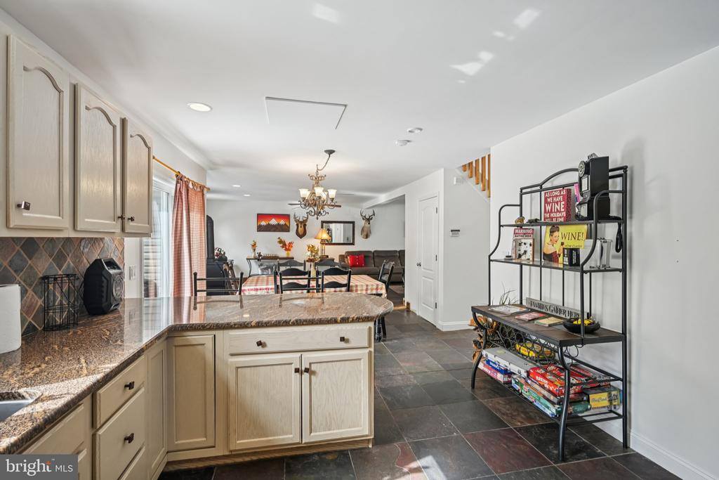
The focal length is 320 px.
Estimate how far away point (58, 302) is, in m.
1.64
